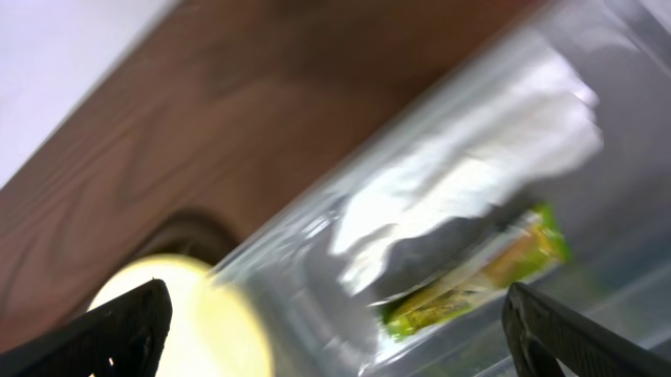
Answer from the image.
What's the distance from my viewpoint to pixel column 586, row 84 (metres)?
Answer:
0.230 metres
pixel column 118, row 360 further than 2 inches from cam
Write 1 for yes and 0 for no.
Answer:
1
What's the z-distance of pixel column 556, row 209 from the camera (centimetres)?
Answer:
23.3 centimetres
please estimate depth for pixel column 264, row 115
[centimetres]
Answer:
29.0 centimetres
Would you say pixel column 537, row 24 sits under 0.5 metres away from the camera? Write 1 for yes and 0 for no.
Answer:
1
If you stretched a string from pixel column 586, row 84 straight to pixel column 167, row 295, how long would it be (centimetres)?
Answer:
27.8 centimetres
